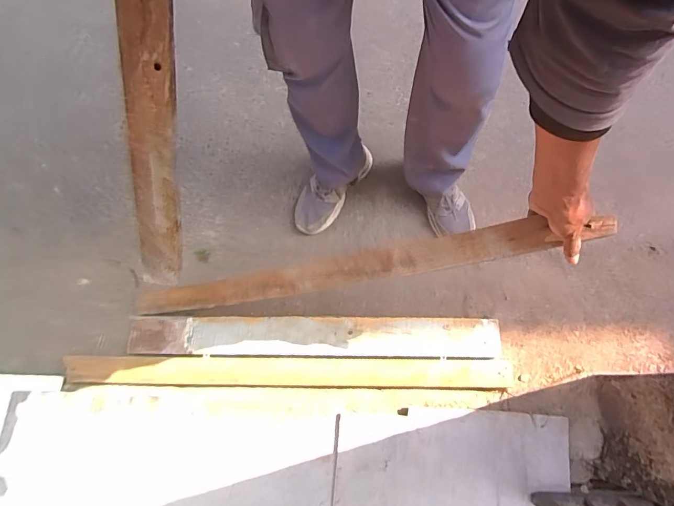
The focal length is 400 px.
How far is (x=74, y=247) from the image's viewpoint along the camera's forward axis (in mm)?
1143

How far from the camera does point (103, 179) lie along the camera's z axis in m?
1.171

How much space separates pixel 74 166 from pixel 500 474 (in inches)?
53.77

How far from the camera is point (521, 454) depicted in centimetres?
85.9

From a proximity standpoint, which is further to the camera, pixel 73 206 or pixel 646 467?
pixel 73 206

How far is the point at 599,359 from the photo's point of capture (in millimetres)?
935

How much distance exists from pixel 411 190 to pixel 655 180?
66.4cm

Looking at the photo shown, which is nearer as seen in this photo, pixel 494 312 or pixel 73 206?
pixel 494 312

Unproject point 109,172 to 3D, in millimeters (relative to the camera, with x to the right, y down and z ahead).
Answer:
(-623, -221, 1175)

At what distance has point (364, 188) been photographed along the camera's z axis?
1.118 meters

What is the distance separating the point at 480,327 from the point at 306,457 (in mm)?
507

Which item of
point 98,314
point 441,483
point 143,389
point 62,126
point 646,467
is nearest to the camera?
point 646,467

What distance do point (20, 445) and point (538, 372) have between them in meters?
1.215

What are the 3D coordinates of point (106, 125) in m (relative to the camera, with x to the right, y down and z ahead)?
(-0.653, -0.364, 1.215)

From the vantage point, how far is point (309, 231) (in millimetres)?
1040

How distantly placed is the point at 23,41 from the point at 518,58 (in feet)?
5.300

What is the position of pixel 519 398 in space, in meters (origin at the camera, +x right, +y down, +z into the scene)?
(0.433, 0.344, 0.913)

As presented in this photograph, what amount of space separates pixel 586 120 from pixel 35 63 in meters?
1.602

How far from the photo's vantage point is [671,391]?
654mm

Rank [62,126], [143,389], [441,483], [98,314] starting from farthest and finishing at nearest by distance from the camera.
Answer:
1. [62,126]
2. [98,314]
3. [143,389]
4. [441,483]

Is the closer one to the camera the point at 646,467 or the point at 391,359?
the point at 646,467

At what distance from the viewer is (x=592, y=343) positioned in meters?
0.952

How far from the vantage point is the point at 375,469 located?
87.1 cm
